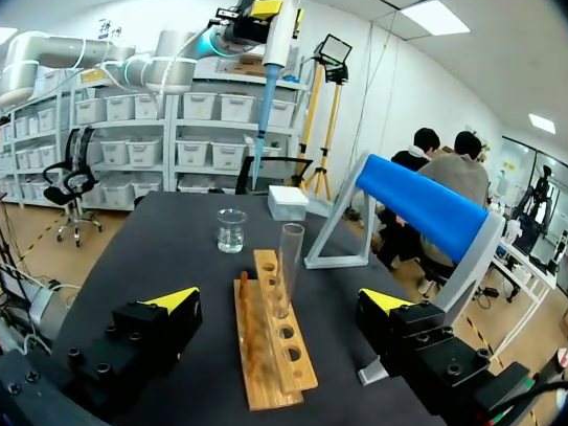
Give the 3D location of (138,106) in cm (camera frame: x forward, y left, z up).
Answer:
(144.3, 125.2, 92.8)

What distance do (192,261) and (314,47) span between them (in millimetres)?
2551

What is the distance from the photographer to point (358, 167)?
401 mm

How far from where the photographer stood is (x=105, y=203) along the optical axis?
1714 mm

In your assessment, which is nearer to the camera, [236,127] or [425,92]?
[236,127]

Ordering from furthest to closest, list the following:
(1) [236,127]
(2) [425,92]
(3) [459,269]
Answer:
(2) [425,92]
(1) [236,127]
(3) [459,269]

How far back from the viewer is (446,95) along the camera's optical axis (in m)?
2.50

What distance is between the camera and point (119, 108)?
1393 millimetres

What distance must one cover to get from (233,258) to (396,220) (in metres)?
1.32

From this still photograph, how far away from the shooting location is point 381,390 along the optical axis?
0.719 feet

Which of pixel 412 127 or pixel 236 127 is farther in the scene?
pixel 412 127

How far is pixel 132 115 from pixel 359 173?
81.45 inches

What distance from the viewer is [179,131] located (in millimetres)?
1841

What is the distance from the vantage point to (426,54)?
2.16 metres

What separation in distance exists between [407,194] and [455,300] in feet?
0.55

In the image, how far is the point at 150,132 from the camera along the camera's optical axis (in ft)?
6.07

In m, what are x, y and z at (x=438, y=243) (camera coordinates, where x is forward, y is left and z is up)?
(0.220, -0.189, -0.036)

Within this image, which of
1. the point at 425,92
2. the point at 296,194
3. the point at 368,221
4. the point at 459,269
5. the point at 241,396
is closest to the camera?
the point at 459,269

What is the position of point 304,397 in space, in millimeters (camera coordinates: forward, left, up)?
(215, -29, -242)

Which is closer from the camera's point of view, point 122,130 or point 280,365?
point 280,365

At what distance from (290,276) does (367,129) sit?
2.77 m

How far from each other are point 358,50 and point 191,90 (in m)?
1.99

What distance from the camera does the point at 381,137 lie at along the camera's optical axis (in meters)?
2.61
